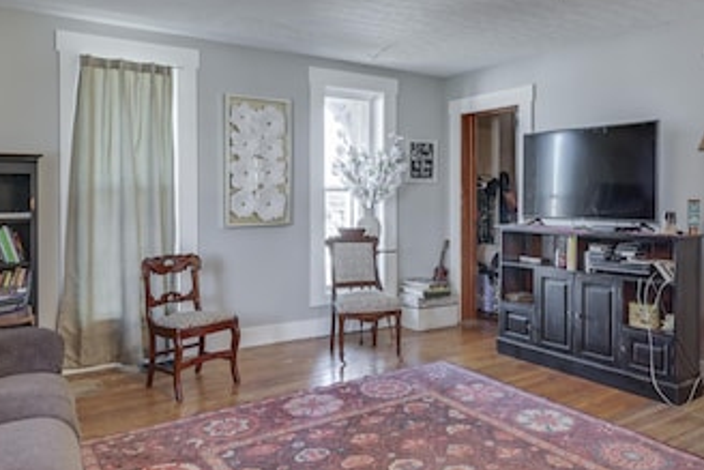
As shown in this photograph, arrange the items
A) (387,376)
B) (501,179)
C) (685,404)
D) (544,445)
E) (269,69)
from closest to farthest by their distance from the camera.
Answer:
(544,445) → (685,404) → (387,376) → (269,69) → (501,179)

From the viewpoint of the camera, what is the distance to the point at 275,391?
12.6 ft

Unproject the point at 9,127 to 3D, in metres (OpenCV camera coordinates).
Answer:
(-2.15, -0.69, 4.06)

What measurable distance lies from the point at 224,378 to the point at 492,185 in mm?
3295

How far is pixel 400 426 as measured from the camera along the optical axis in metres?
3.21

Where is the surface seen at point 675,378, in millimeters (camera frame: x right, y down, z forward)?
(1921, 848, 3448)

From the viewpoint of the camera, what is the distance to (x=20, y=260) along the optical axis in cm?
382

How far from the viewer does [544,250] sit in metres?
4.77

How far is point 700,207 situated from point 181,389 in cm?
350

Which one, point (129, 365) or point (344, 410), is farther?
point (129, 365)

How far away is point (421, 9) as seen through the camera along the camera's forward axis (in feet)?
12.2

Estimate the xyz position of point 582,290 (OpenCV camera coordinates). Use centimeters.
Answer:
(159, 38, 401)

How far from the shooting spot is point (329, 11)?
12.5 feet

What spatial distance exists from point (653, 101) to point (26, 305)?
411 centimetres

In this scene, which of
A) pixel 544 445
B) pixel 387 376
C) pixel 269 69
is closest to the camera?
pixel 544 445

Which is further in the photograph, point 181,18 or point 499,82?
point 499,82

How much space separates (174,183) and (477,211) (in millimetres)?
2876

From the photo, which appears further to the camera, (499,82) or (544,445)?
(499,82)

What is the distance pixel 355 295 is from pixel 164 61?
2.21 m

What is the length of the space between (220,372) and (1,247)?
1.54m

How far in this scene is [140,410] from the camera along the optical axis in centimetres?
360

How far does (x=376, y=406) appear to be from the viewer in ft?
11.5

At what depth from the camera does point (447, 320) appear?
5.58 metres
